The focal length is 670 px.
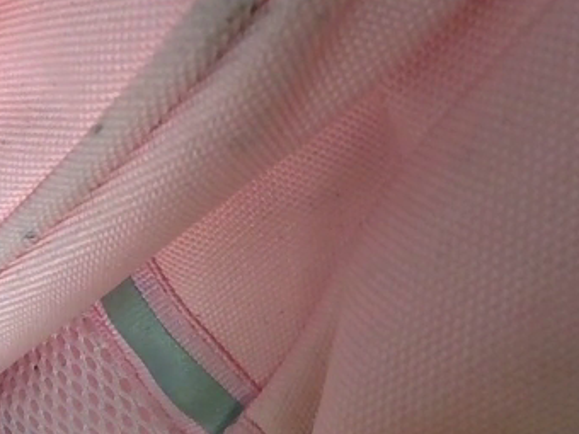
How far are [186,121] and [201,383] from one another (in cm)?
4.5

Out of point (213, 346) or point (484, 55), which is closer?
point (484, 55)

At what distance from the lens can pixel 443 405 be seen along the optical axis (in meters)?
0.071

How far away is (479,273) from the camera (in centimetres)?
6.9

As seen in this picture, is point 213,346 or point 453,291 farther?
point 213,346

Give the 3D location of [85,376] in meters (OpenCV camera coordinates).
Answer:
(-0.032, 0.025, 0.107)

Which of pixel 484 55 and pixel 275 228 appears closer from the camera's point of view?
pixel 484 55

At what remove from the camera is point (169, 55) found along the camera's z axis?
0.078 metres

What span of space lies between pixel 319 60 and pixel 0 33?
47 millimetres

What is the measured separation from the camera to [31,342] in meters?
0.101

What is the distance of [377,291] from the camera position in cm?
7.4

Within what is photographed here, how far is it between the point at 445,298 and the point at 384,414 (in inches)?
0.57

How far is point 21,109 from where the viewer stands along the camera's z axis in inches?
3.63

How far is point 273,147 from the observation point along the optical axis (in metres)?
0.081

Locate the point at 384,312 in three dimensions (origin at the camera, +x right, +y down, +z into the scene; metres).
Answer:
(0.010, 0.010, 0.073)

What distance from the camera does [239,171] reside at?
0.082 m

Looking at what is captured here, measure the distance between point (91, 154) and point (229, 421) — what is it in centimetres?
4.7

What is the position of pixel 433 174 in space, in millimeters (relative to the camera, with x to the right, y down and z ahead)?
(16, -5, 71)

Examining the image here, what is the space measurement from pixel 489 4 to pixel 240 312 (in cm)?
5.6

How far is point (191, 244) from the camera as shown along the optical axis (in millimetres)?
99
